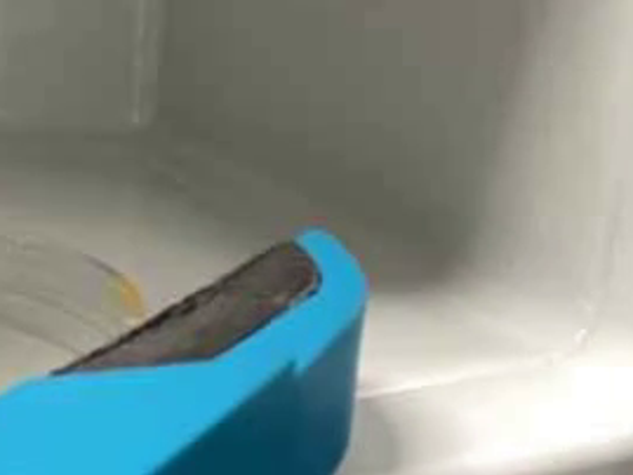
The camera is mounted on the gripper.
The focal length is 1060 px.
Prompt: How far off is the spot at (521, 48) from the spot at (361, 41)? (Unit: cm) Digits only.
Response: 6

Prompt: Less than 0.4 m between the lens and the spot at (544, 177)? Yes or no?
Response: Yes

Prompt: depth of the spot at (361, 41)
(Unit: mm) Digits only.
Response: 281

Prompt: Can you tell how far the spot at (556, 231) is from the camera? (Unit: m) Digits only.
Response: 0.22

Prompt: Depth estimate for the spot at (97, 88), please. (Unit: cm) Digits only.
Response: 37

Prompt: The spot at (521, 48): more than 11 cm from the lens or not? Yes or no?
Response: Yes

